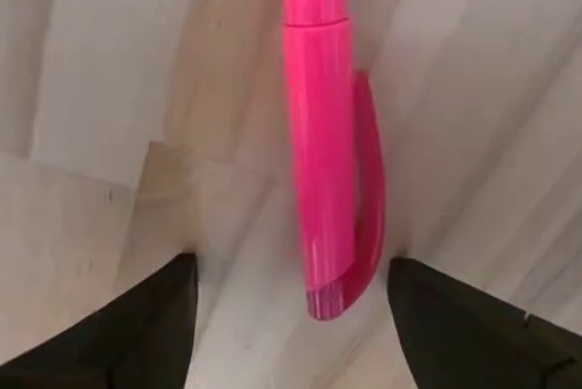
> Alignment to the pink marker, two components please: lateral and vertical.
0.1 centimetres to the right / 4.1 centimetres up
